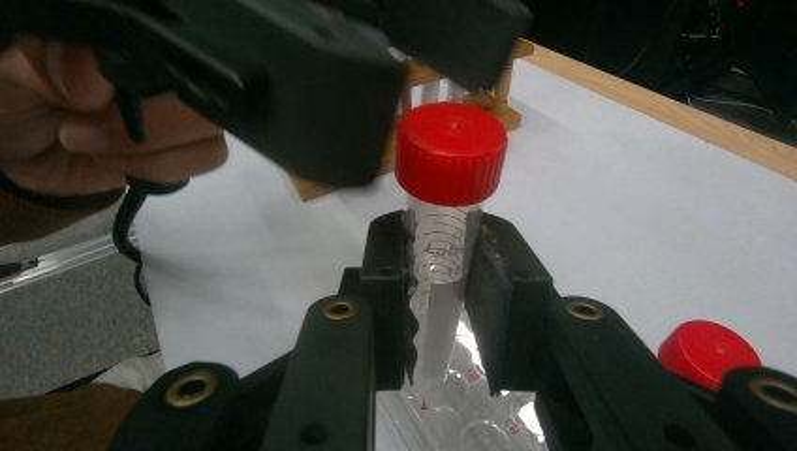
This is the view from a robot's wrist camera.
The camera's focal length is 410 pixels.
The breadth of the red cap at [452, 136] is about 1.6 centimeters.
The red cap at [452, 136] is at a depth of 6.2 centimeters.
